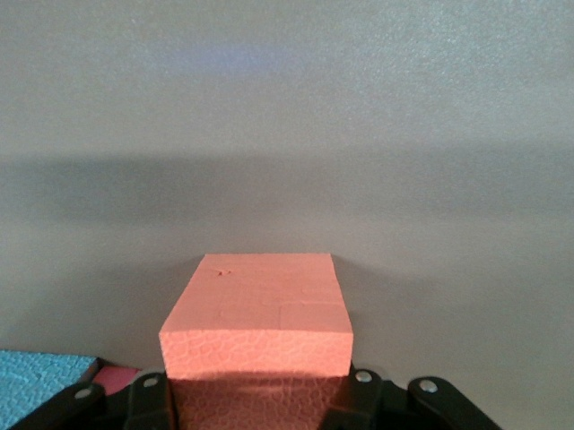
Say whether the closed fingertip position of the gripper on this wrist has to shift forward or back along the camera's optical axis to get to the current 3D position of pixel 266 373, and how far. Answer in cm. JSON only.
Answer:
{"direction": "back", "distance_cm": 5.8}

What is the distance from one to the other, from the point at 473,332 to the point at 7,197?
23.2 centimetres

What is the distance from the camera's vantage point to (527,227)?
0.154 meters

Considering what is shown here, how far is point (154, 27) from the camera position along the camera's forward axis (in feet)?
0.450

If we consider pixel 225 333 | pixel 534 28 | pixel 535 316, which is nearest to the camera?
pixel 225 333

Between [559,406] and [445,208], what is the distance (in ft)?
0.422

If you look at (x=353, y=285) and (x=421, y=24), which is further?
(x=353, y=285)

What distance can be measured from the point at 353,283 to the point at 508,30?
121mm

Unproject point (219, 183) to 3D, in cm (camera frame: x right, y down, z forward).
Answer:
(-3.1, -1.5, 15.4)

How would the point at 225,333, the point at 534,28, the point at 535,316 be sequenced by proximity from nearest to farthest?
the point at 225,333 < the point at 534,28 < the point at 535,316

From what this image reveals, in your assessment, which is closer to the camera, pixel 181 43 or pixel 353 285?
pixel 181 43

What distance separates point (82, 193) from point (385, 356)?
16.7 cm

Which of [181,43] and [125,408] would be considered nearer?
[125,408]

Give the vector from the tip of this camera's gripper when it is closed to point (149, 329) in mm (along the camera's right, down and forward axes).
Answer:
(-61, -1, 14)

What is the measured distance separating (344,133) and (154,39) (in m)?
0.086

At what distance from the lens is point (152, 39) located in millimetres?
138

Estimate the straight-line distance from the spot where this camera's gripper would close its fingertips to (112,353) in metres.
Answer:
0.087

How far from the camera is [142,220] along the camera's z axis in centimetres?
16.1

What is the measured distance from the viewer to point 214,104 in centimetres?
14.4

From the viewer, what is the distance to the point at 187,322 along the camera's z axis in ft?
0.354

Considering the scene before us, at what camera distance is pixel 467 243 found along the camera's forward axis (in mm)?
157

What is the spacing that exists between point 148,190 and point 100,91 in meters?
0.045

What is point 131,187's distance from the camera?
15.7 cm

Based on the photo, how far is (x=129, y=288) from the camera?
0.172 m

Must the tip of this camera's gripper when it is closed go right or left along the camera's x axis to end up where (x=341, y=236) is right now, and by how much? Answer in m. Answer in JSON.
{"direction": "right", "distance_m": 0.035}

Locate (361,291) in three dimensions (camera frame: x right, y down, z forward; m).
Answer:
(0.035, 0.036, 0.167)

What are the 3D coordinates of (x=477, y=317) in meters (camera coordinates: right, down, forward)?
(0.092, 0.049, 0.168)
